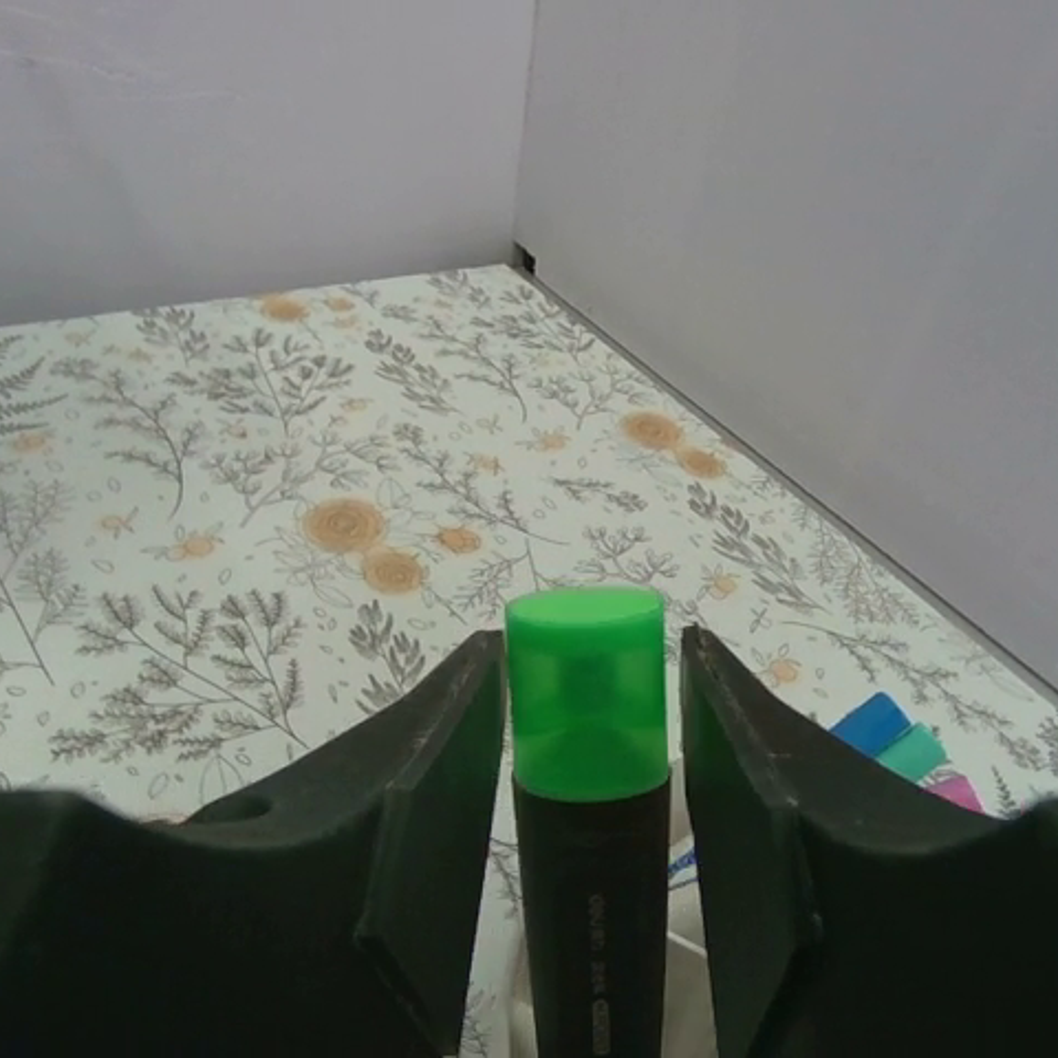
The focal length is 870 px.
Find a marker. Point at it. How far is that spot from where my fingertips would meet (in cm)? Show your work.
Where the fingertips would meet: pixel (590, 650), depth: about 14.9 cm
Marker: pixel (585, 644), depth: about 12.8 cm
Forward = object depth - fingertip depth = 12.8 - 14.9 = -2.1 cm
Right of the fingertips: about -0.1 cm
Down from the fingertips: about -0.3 cm
Straight-line distance = sqrt(forward^2 + right^2 + down^2) = sqrt((-2.1)^2 + (-0.1)^2 + (-0.3)^2) = 2.1 cm
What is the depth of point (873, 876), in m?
0.045
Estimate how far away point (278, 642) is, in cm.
36.0
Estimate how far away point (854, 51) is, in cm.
44.6
